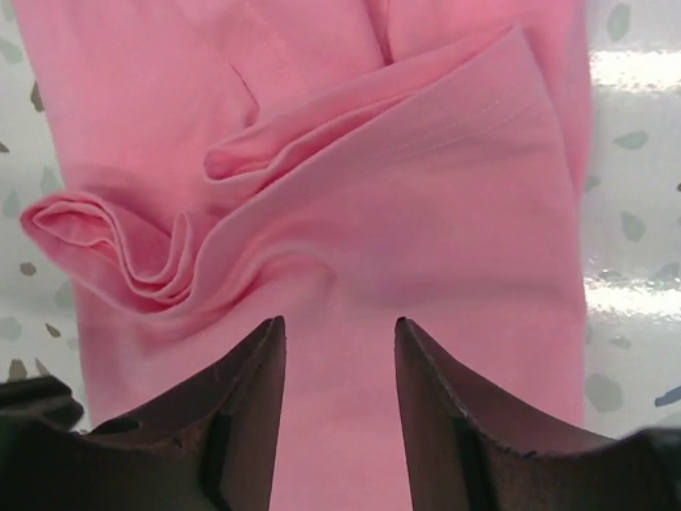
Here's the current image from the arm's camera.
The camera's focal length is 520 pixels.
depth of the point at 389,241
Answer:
~19.3 cm.
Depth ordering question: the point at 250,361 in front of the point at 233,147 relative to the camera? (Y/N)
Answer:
Y.
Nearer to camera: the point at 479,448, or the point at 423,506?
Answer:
The point at 479,448.
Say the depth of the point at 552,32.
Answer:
~16.8 cm.
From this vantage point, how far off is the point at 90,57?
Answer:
~22.1 cm.
